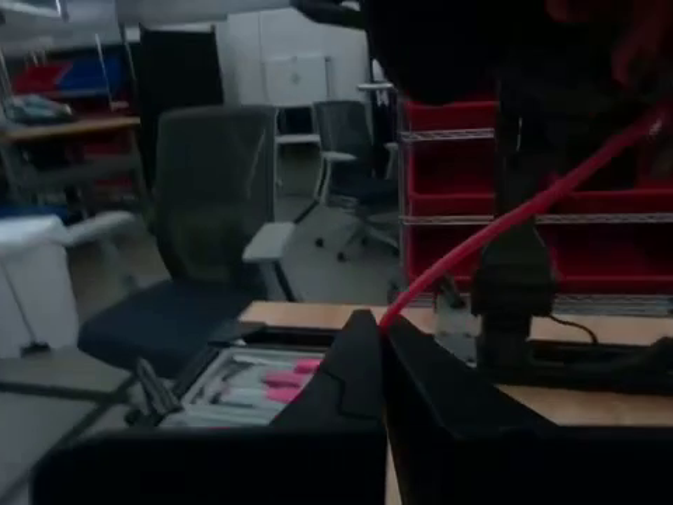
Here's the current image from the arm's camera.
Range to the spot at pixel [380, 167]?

3171 millimetres

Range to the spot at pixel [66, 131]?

3133 millimetres

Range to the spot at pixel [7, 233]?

2009 millimetres

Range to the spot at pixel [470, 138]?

1645 millimetres

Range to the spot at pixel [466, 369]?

75 millimetres

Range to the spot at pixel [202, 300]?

1387 millimetres

